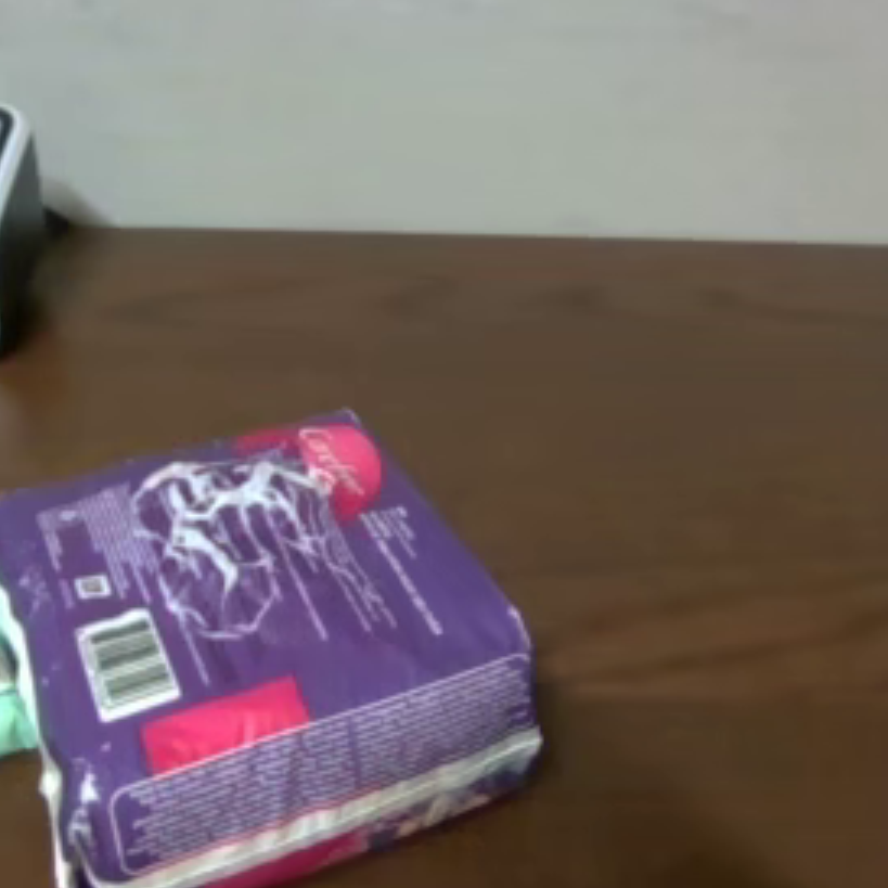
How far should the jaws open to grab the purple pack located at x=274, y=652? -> A gripper closing on the purple pack located at x=274, y=652 needs an opening of about 117mm.
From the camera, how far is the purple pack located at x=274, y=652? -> Relative to the camera, the purple pack located at x=274, y=652 sits at a depth of 254mm.
